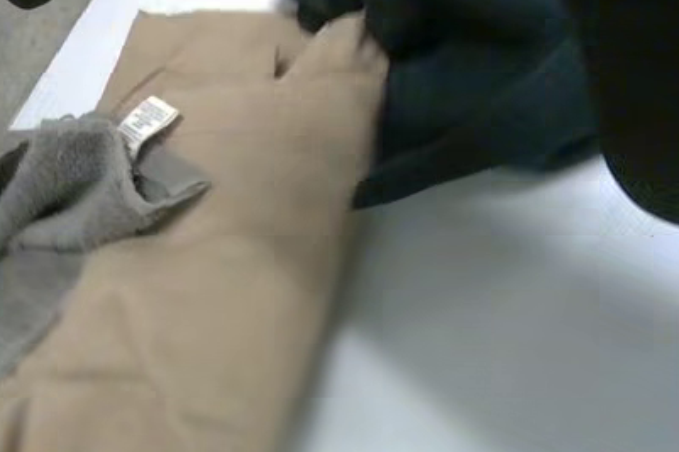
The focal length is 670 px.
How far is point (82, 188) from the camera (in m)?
0.379
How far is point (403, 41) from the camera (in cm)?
30.3
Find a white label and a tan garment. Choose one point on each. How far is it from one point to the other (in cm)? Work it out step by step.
White label: at (151, 115), depth ≈ 37.0 cm
Tan garment: at (126, 446), depth ≈ 27.2 cm
Offset in the image plane ≈ 14.2 cm
Depth offset = 37.0 - 27.2 = 9.8 cm
Distance = √(offset in the image plane² + depth offset²) = √(14.2² + 9.8²) = 17.3 cm
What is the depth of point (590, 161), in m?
0.233
